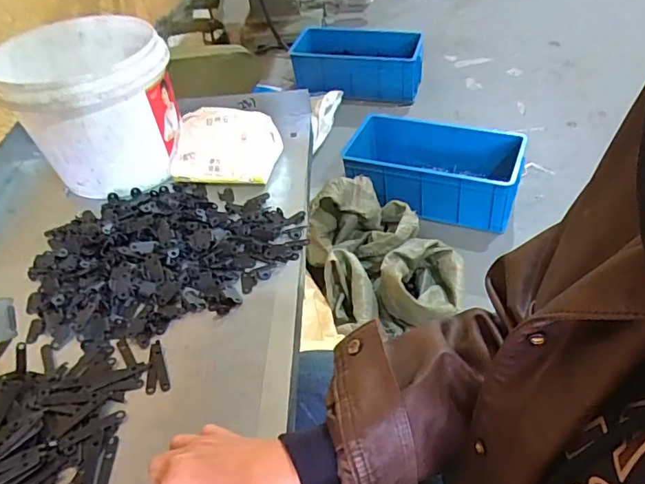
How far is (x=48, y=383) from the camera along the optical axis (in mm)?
461

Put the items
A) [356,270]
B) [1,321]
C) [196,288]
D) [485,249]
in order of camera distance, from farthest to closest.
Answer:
[485,249], [356,270], [196,288], [1,321]

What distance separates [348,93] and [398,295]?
1.30 meters

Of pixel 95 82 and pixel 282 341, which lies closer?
pixel 282 341

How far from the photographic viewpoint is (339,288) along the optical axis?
143.2cm

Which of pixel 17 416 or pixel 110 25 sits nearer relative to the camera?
pixel 17 416

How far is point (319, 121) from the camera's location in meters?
2.22

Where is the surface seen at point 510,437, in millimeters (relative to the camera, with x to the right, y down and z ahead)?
(108, 112, 276)

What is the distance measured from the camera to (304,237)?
0.57 metres

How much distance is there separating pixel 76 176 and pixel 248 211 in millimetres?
220

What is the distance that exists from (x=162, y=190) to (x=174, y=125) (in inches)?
3.22

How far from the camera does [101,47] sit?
2.289ft

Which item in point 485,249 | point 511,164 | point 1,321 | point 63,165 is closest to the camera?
point 1,321

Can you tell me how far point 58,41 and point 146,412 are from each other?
0.50 m

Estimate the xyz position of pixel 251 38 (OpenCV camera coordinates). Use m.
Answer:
(-0.357, -1.062, 2.749)

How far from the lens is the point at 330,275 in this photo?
55.78 inches

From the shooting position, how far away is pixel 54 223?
0.63m

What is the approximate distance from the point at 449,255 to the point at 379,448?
1.21m

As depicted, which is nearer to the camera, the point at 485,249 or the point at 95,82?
the point at 95,82

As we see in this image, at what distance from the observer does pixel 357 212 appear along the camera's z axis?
1.53m

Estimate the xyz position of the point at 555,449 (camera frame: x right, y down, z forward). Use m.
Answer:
(0.122, 0.109, 0.249)

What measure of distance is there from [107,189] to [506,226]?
1.38 meters

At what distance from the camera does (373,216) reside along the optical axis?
1.55 metres
